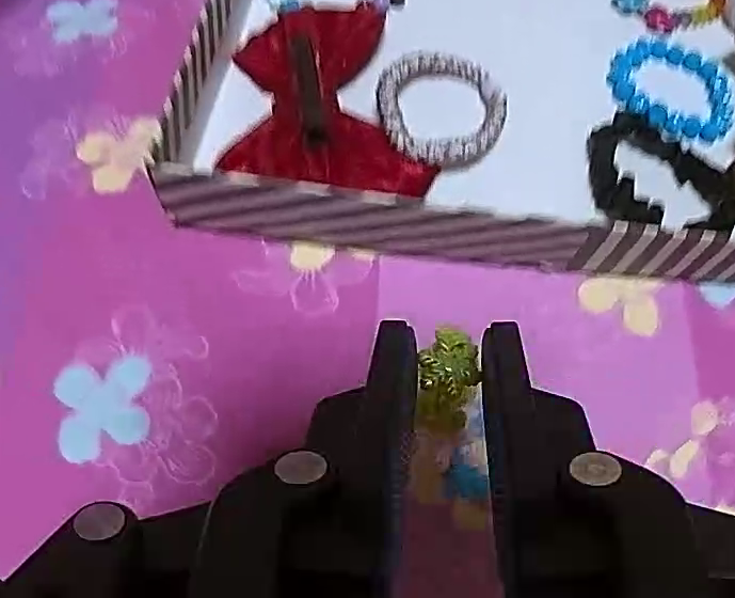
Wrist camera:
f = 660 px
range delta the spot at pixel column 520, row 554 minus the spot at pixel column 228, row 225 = -153 millimeters
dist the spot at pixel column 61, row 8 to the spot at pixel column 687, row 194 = 309 millimeters
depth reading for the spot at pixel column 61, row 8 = 281 millimeters
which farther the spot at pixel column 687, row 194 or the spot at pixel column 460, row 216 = the spot at pixel column 687, row 194
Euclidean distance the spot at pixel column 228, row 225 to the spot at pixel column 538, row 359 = 118 millimeters
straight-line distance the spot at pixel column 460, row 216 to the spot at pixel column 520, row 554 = 139 millimeters
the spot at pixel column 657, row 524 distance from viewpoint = 71 millimeters
